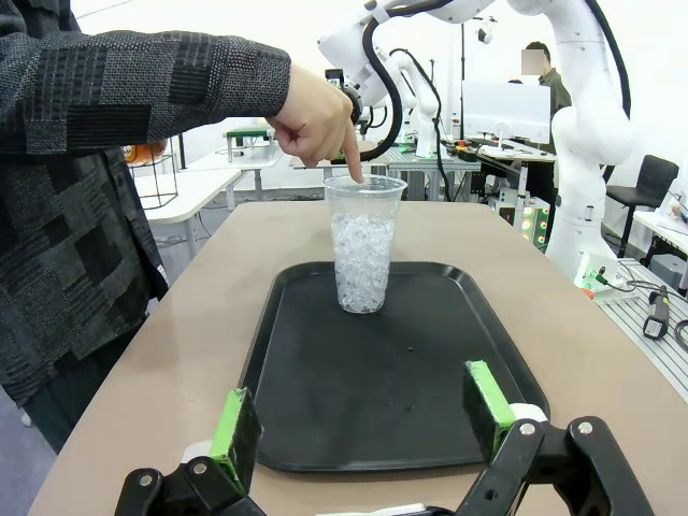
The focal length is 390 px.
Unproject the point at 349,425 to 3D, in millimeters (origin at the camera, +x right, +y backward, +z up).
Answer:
(4, -302, -132)

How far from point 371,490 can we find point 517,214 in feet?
8.646

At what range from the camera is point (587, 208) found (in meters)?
0.694

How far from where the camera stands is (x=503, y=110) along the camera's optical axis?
88.92 inches

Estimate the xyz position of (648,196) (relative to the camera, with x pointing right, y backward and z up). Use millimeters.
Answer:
(2063, -2042, 464)

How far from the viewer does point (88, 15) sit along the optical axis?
2.651m

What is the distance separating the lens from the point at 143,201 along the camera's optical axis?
0.958 m

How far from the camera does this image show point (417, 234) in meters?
0.687

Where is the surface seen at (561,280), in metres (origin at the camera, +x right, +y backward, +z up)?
(0.331, -0.533, -0.024)

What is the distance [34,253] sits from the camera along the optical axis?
320 millimetres

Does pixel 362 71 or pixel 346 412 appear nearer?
pixel 346 412

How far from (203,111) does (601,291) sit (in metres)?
0.838

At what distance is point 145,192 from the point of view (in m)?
1.012

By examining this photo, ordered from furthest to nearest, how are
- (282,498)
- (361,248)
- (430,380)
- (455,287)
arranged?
(455,287) > (361,248) > (430,380) > (282,498)

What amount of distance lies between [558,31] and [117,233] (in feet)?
2.790

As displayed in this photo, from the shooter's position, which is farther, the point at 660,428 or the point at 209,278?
the point at 209,278

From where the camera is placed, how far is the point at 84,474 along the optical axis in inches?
8.99

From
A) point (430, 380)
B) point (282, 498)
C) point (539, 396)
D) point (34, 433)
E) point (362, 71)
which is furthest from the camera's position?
point (34, 433)

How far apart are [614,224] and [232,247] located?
10.963 ft

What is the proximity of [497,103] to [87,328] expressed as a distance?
100.40 inches

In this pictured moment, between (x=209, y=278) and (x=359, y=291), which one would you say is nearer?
(x=359, y=291)

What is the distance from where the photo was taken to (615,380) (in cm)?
32.6

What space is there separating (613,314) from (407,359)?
588 mm
